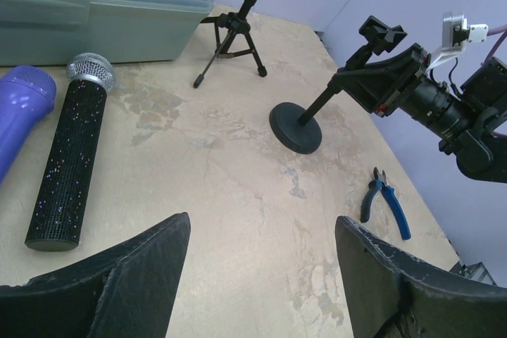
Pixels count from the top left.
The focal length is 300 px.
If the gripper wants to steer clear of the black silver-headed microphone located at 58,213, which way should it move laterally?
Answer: right
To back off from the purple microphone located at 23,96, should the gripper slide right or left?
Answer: right
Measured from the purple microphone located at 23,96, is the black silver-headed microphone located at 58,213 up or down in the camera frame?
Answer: down
